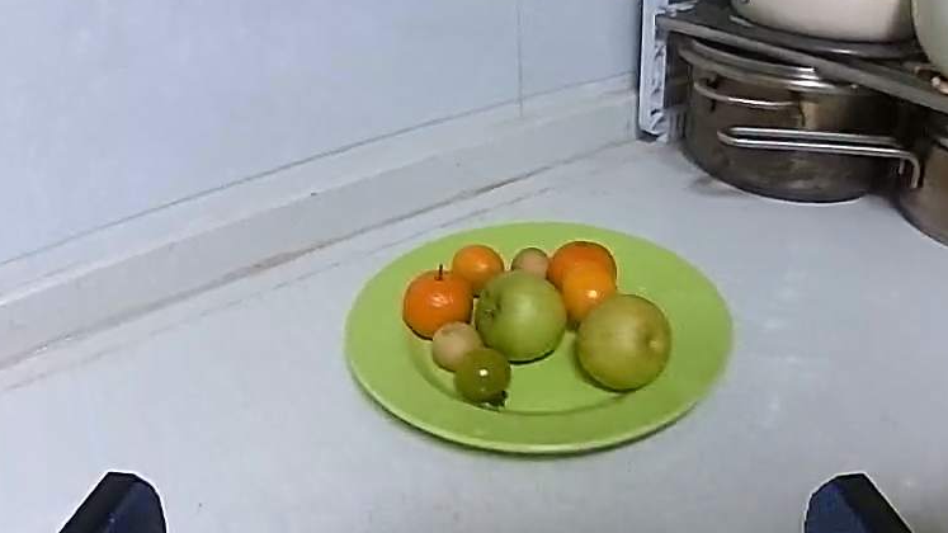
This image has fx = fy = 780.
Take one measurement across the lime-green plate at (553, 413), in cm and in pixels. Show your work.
Physical size ~ 21.7 cm
Edge pixels: (347, 338), (731, 338)
Size in pixels = 731 - 347 = 384 px
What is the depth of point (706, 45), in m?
0.605
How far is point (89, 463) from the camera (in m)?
0.372
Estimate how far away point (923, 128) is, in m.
0.534
